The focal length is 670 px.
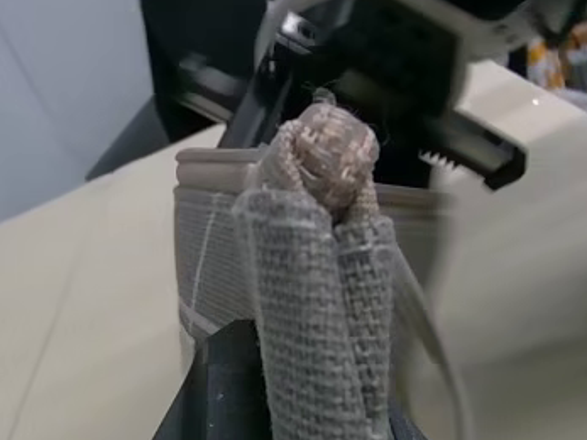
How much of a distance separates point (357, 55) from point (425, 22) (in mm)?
19

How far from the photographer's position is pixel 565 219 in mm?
347

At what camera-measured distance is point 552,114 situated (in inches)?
18.15

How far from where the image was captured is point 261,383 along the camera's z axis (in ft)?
0.242

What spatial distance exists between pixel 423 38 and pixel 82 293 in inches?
15.35

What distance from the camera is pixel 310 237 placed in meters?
0.064

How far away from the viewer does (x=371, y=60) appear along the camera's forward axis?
0.618 feet

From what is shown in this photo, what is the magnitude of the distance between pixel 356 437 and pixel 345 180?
2.5cm

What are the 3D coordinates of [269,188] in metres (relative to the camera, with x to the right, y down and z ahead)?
(-0.003, -0.003, 0.068)

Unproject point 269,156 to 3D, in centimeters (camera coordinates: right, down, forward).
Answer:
(-0.3, -0.7, 7.2)

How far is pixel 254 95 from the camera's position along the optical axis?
19.1 centimetres

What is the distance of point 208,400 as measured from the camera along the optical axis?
71mm

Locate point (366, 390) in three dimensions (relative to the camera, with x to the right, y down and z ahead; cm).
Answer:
(0.7, 1.6, 6.2)

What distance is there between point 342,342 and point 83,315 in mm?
437

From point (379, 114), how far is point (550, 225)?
0.180 metres

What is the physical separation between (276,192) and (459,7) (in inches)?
5.04

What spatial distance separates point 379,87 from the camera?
19.4 cm

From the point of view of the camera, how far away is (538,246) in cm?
33.3
